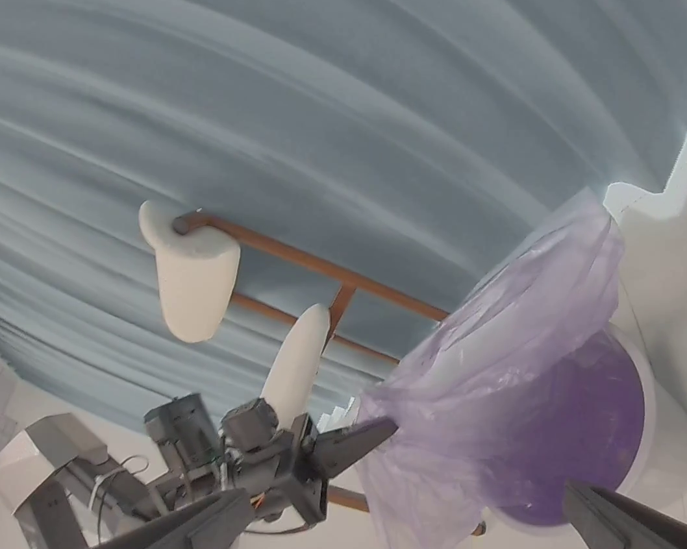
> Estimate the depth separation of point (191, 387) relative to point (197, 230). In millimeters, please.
That's about 1021 millimetres.
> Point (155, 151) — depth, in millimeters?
Around 671 millimetres.
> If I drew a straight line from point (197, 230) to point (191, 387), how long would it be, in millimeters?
1300 millimetres or so.
